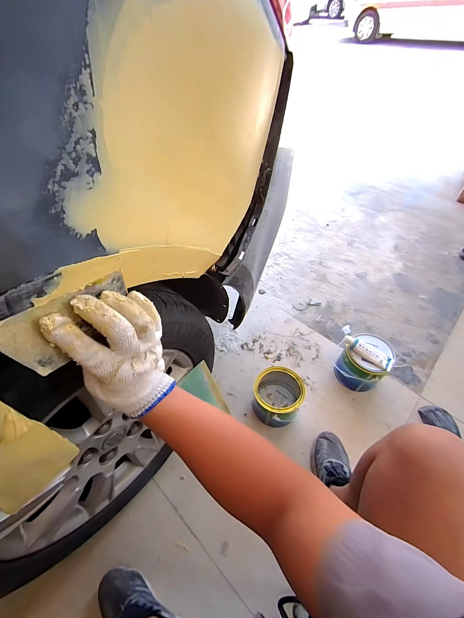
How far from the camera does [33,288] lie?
0.222 m

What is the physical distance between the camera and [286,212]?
1.665 m

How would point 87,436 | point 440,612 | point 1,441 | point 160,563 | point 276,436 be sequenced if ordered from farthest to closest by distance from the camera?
point 276,436, point 160,563, point 87,436, point 1,441, point 440,612

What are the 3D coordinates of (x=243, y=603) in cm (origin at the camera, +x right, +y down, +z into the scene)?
(2.8, 71.1, 59.7)

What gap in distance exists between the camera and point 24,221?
0.682 ft

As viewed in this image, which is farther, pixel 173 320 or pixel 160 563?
pixel 160 563

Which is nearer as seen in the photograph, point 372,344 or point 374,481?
point 374,481

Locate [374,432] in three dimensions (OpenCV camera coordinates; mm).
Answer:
(480, 416, 855)

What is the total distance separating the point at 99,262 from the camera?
265 millimetres

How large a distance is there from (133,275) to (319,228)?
1.463m

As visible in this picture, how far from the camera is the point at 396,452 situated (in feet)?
1.235

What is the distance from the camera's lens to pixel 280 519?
0.882 feet

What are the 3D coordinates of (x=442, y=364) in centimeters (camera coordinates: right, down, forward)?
(97.8, 25.9, 119.5)

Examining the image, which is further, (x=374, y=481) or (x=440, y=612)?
(x=374, y=481)

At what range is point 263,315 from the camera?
1169mm

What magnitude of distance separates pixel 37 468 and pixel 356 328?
1105 mm

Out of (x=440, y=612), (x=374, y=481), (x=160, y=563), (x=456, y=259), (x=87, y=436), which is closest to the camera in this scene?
(x=440, y=612)

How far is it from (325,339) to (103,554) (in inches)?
38.54

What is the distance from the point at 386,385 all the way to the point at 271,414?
0.483m

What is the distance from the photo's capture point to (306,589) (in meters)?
0.230

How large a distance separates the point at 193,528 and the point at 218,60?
102.0 cm

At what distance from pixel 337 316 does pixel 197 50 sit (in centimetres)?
103.0

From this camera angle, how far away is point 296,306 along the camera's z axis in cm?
118.9
